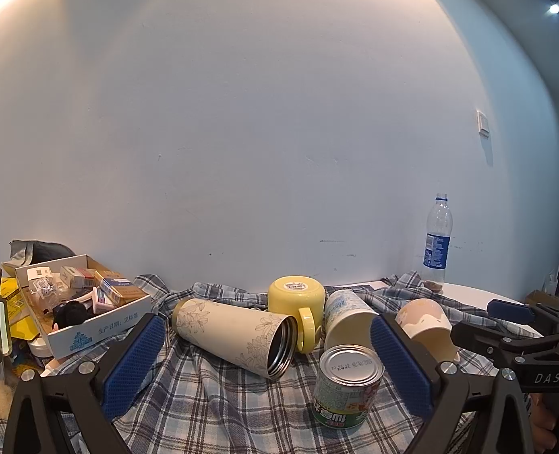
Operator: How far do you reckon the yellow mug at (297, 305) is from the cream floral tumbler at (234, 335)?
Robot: They're about 96 mm apart.
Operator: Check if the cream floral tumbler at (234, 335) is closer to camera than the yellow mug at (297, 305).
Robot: Yes.
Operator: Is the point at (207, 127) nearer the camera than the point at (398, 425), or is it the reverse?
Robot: I'd say the point at (398, 425).
